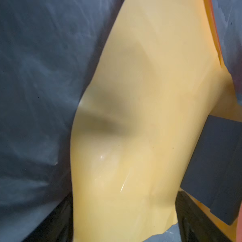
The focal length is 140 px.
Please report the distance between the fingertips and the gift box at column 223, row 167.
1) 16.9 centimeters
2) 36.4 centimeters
1
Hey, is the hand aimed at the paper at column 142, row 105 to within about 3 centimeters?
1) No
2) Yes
1
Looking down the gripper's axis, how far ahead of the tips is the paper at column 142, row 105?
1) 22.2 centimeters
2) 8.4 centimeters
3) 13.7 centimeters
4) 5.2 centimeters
4
